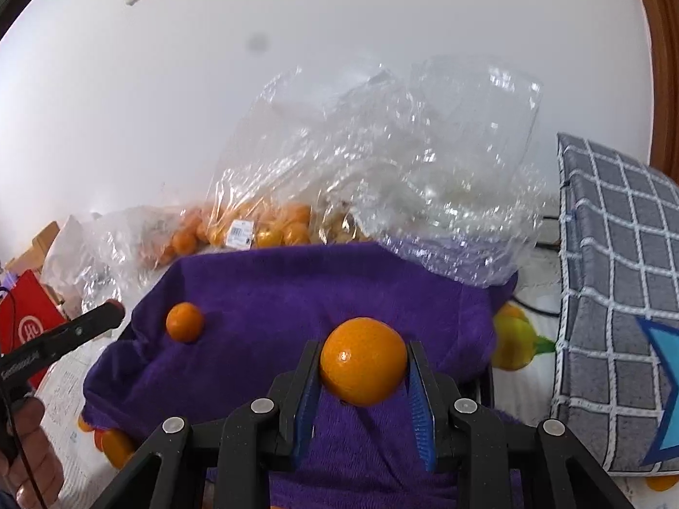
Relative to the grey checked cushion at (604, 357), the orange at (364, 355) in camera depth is closer.
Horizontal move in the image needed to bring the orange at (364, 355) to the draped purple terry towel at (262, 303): left.
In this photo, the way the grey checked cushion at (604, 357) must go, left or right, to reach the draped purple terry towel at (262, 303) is left.
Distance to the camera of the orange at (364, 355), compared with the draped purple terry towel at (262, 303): closer.
